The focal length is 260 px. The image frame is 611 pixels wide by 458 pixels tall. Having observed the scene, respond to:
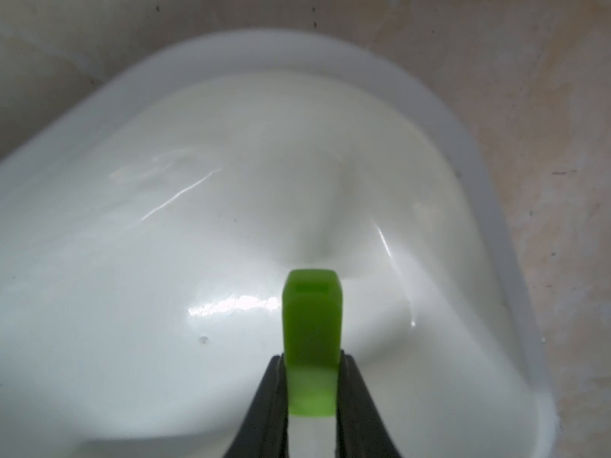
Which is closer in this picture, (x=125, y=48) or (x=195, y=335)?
(x=125, y=48)

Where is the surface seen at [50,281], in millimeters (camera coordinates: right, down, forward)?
(-116, 22, 116)

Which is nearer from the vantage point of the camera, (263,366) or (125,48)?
(125,48)

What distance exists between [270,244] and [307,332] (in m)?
0.050

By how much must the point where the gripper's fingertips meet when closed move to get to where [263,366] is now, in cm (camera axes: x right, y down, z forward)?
(-2.3, 2.3, 4.9)

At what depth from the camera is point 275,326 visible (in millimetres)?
136

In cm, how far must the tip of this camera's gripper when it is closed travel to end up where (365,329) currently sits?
5.7

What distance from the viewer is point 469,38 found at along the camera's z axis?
4.02 inches

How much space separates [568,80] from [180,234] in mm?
179

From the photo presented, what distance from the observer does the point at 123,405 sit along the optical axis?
0.145 metres

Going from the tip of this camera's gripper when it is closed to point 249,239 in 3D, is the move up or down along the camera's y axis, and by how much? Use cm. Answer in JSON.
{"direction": "up", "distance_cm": 4.5}

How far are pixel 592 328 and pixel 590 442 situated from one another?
0.368ft

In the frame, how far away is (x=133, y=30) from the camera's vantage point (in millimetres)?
91

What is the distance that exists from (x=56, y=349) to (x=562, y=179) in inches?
10.31

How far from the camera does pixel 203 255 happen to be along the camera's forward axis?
0.118 meters

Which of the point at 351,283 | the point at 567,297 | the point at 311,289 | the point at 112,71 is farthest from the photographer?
the point at 567,297

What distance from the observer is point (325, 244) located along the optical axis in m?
0.121

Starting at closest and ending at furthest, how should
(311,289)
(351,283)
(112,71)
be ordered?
(311,289), (112,71), (351,283)

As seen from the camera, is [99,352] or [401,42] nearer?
[401,42]

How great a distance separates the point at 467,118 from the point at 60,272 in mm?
192

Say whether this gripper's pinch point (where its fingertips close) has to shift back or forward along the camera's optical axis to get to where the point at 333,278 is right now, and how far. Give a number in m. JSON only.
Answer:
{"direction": "back", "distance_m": 0.017}

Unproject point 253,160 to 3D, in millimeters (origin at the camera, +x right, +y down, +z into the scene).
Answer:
(-21, -26, 106)

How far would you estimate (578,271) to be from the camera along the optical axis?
0.475ft

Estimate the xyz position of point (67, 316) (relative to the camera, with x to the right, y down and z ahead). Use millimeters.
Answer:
(-114, 39, 122)

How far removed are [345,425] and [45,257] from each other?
0.137 m

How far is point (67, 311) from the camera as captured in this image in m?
0.121

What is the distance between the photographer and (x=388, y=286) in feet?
0.437
